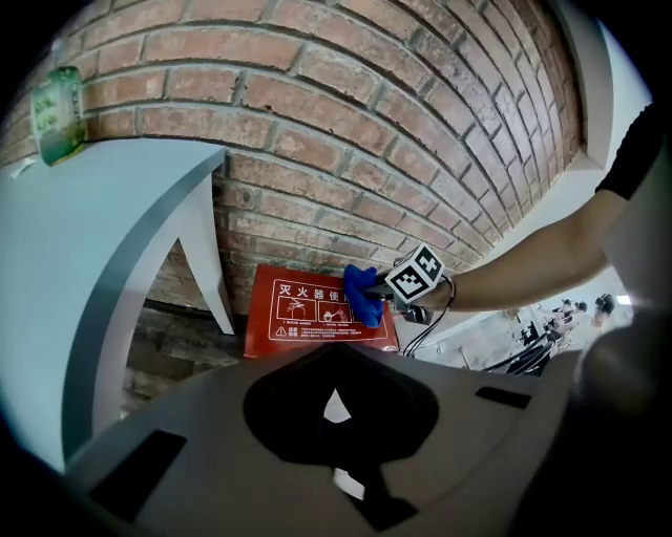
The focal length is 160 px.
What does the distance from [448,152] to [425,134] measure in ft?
0.225

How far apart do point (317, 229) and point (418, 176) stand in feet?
0.776

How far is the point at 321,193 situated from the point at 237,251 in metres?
0.250

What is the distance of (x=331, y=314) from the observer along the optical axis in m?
0.348

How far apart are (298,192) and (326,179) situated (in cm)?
5.4

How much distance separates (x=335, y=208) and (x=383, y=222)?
122mm

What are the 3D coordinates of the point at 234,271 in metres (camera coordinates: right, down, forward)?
(-0.297, 0.009, 0.409)

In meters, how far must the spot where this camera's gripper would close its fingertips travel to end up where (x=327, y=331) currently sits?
0.228

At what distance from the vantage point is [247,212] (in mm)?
278

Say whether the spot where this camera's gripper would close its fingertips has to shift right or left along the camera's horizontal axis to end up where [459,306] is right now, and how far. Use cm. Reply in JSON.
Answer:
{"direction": "right", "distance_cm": 20.2}

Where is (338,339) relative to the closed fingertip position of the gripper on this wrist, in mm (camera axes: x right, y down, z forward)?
(-7, 100, 214)

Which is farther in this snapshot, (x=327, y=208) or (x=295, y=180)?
(x=327, y=208)

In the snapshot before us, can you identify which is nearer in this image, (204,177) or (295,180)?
(204,177)

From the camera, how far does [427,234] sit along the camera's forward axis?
0.410 meters

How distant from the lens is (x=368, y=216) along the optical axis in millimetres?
335

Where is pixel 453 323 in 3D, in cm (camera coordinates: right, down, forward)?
(58.8, 28.6, 68.8)

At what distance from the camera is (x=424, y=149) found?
227 millimetres

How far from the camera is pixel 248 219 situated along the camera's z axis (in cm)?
29.2

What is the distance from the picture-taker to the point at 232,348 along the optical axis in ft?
2.046

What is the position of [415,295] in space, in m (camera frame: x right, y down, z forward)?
(0.138, 0.049, 0.266)

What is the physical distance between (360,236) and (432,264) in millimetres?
181

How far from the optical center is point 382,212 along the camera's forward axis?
331mm

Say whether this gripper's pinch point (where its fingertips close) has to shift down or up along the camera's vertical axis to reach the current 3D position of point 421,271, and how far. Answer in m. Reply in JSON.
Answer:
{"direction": "up", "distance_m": 0.048}

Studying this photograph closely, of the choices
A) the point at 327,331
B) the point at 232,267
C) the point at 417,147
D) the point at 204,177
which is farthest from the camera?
the point at 232,267

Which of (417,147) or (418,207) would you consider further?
(418,207)

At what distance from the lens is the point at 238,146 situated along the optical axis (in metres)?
0.184

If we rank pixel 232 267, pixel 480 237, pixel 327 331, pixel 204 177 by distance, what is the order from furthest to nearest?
pixel 480 237 > pixel 232 267 > pixel 327 331 > pixel 204 177
